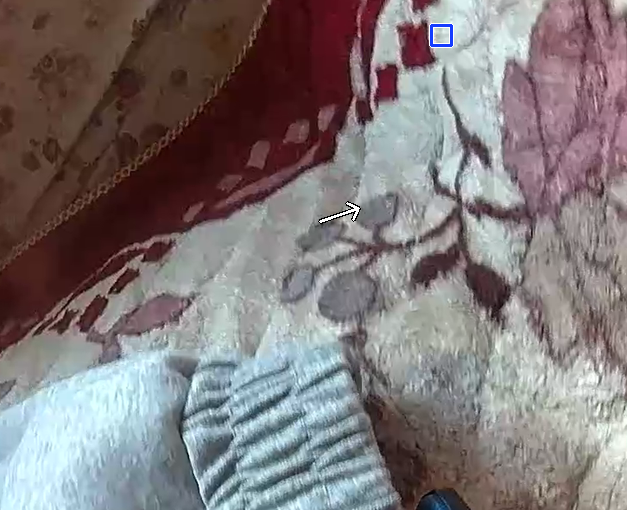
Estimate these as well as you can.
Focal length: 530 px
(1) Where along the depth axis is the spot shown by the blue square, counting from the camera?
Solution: About 231 mm from the camera.
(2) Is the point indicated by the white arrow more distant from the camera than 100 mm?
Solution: yes
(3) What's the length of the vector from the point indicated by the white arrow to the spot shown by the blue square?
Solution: I get 97 mm.
